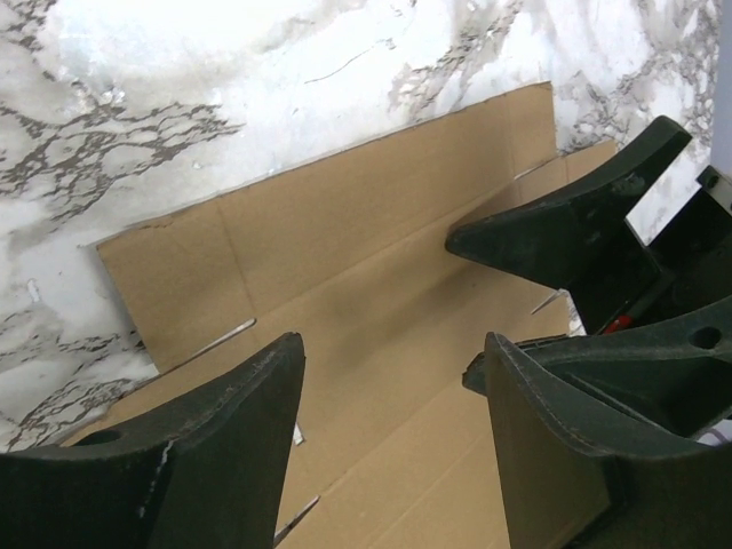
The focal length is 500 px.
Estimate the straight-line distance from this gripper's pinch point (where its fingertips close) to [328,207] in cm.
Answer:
7.6

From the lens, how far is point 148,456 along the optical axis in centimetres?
6.4

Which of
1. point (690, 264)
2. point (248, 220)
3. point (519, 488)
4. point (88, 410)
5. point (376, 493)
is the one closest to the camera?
point (519, 488)

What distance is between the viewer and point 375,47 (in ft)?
0.68

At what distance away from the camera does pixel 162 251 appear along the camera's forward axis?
6.54 inches

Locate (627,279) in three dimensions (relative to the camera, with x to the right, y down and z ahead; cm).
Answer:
(12.7, 0.2, 22.9)

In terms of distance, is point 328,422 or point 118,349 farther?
point 328,422

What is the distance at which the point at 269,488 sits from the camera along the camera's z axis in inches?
4.48

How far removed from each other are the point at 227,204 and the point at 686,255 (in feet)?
0.66

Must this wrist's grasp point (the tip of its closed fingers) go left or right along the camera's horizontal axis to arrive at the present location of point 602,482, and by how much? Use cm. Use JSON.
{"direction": "right", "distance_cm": 1.9}

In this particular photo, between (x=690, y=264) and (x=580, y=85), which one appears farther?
(x=580, y=85)

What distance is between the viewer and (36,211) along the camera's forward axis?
14.3 cm

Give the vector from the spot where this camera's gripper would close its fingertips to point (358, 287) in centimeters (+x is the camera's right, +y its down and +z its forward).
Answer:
(-1.1, -1.5, 7.2)

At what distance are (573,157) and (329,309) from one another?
0.21 meters

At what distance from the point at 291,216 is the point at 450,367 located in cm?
13.2

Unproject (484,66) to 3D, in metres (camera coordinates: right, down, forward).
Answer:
(0.061, -0.107, 0.251)

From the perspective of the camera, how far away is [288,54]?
18.3cm

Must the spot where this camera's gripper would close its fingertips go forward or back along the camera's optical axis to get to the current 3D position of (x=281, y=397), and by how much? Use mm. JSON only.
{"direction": "back", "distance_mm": 25}

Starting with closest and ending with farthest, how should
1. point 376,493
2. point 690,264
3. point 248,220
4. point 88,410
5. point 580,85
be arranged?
1. point 88,410
2. point 248,220
3. point 690,264
4. point 376,493
5. point 580,85

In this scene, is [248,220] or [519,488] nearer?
[519,488]

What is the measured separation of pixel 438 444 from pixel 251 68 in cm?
21.2

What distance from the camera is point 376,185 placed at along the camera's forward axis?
0.716ft

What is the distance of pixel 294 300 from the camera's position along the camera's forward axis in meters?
0.20

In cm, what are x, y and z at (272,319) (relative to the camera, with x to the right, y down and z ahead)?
(-3.5, 1.8, 19.6)

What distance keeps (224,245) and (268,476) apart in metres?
0.09

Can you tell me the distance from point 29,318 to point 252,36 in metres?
0.11

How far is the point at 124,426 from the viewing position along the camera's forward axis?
0.280ft
